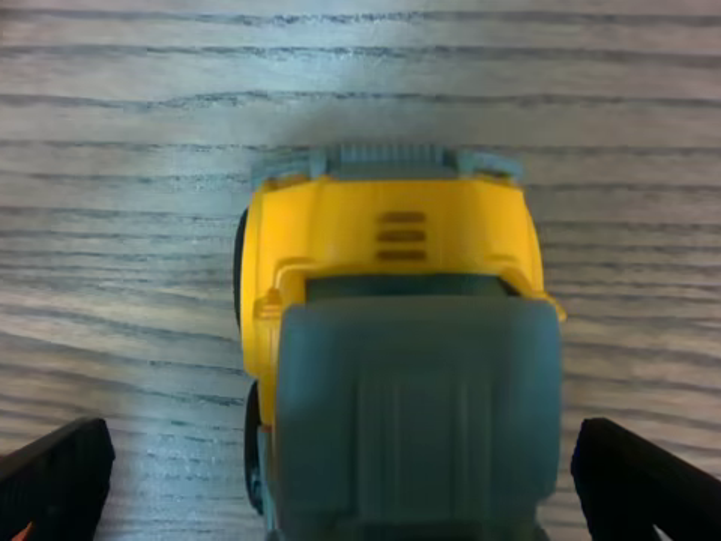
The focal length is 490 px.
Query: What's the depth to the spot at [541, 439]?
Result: 0.067 m
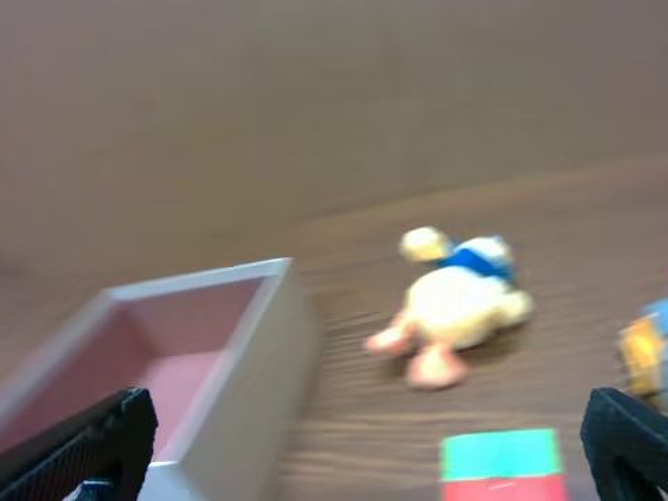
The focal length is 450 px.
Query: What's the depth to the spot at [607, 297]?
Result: 0.343 m
